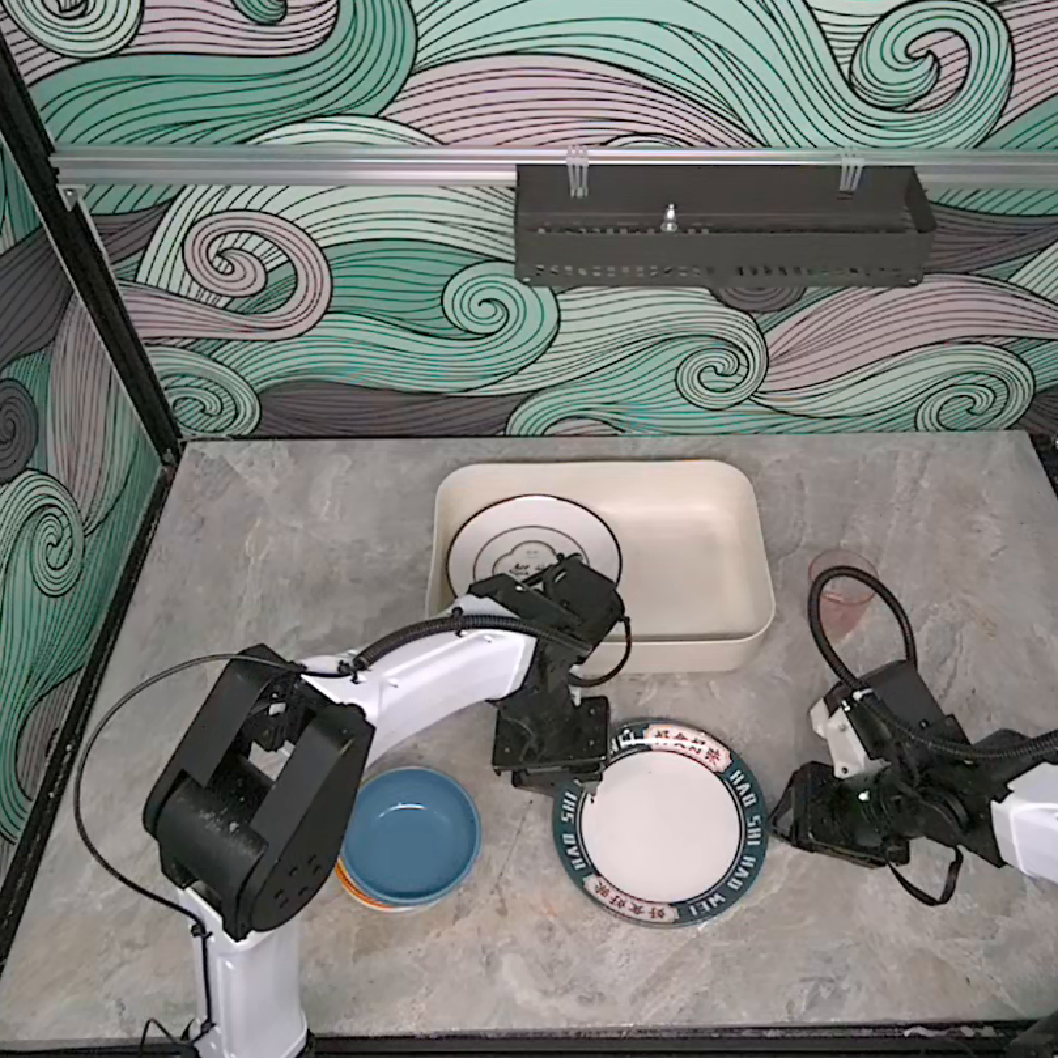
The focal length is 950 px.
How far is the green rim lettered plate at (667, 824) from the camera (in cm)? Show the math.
Edges: (605, 909), (729, 739)
Actual span ≈ 20.1 cm
Span in the image = √((729 - 605)² + (909 - 739)²) = 210 px
Depth = focal length · actual span / span in the image = 950 · 20.1 / 210 = 90.9 cm
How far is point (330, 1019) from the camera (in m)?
0.796
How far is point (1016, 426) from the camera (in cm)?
128.0
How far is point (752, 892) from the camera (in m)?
0.847
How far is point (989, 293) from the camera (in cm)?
114.7
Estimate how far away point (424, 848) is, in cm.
80.1
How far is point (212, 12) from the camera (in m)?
0.882
